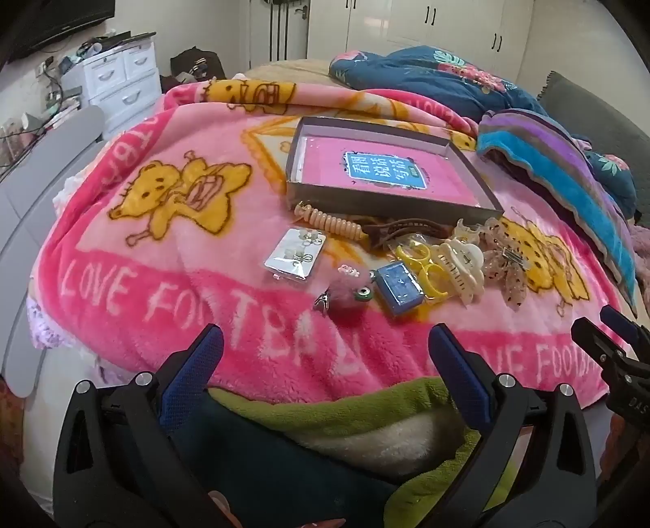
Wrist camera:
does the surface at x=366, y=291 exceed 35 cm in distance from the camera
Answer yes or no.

No.

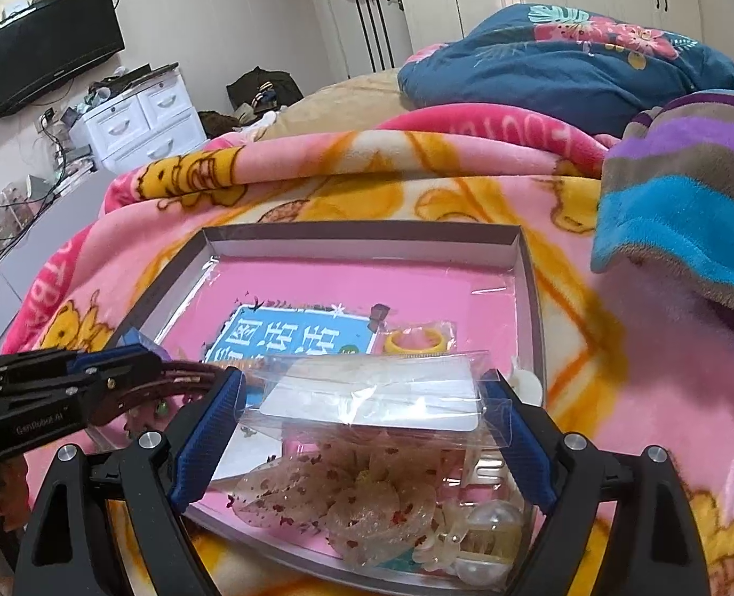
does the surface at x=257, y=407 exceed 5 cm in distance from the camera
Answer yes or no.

Yes.

